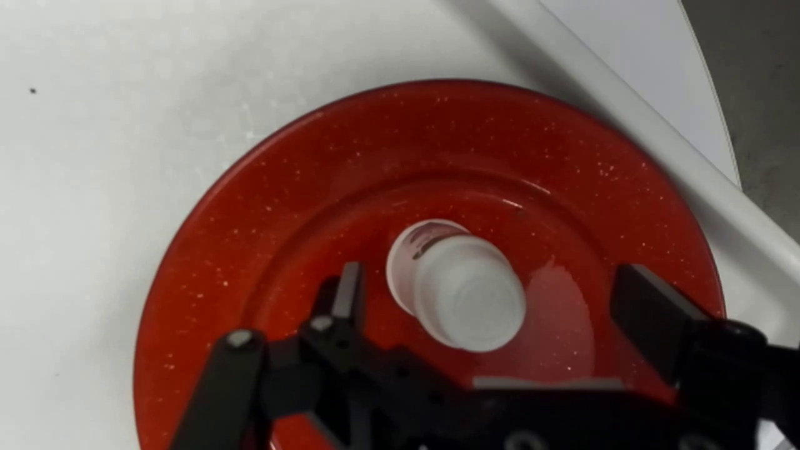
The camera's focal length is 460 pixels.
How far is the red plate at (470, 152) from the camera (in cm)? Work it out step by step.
Physical size ≈ 22.4 cm
Edge pixels: (155, 279), (697, 224)
Size in the image = √((697 - 155)² + (279 - 224)²) = 545 px
Depth = focal length × physical size / size in the image = 460 × 22.4 / 545 = 18.9 cm
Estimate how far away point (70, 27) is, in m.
0.184
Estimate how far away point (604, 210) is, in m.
0.198
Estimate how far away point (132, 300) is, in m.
0.203
